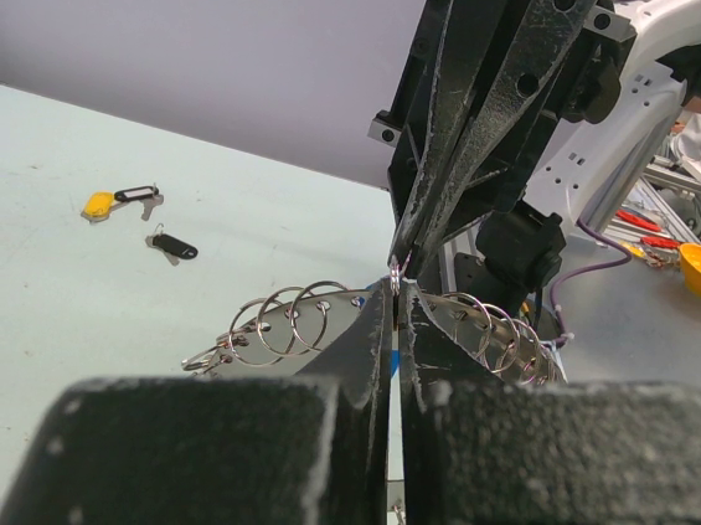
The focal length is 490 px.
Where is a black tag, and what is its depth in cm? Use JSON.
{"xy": [166, 242], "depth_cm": 51.4}
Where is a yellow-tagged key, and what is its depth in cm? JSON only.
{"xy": [97, 207], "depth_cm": 52.3}
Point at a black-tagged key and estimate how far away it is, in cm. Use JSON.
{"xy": [142, 192], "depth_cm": 56.8}
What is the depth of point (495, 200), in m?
0.218
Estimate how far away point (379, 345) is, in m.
0.093
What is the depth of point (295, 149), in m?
0.801
